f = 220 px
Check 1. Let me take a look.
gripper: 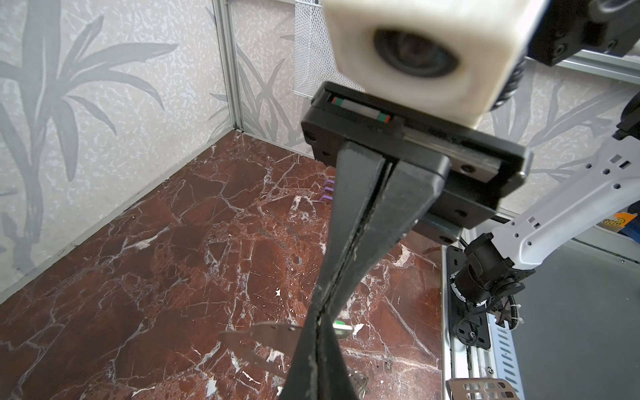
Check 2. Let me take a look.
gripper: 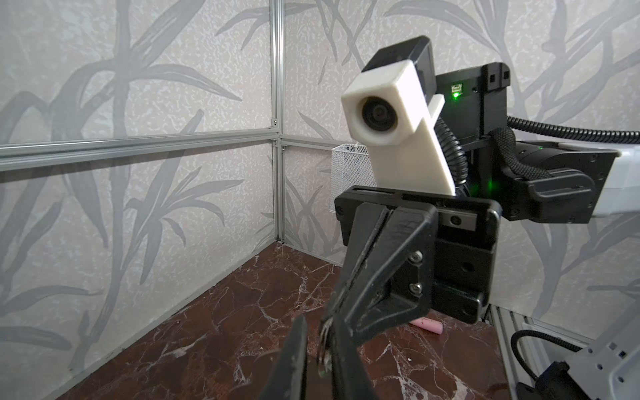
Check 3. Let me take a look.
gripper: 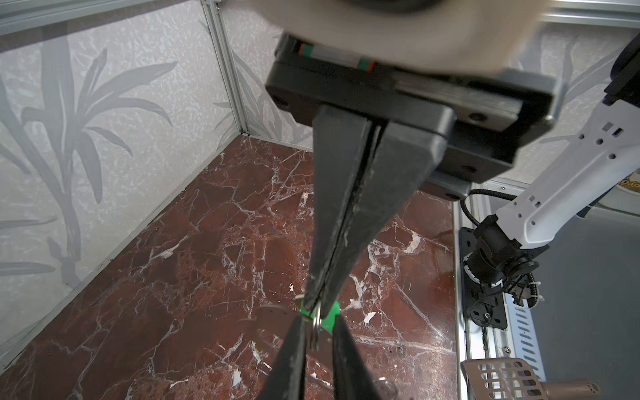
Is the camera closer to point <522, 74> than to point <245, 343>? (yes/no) yes
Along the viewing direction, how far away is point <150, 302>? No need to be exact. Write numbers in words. forty-four centimetres
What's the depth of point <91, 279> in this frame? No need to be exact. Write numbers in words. forty-eight centimetres
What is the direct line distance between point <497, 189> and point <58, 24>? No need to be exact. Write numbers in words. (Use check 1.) sixty-two centimetres
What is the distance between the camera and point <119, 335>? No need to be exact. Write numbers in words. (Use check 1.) thirty-six centimetres
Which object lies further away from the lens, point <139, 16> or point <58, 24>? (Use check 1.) point <139, 16>
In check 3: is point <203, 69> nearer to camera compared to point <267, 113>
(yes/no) yes
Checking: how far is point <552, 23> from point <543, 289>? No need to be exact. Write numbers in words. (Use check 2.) fifty-six centimetres
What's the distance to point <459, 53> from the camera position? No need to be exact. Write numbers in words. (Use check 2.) fifty-three centimetres
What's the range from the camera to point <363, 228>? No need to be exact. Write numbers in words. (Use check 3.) eight centimetres
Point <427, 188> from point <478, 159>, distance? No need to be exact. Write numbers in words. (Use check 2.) nine centimetres
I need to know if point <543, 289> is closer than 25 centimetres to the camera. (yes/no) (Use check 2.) no
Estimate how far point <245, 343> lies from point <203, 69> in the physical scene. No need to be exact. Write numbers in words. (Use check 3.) sixty-seven centimetres
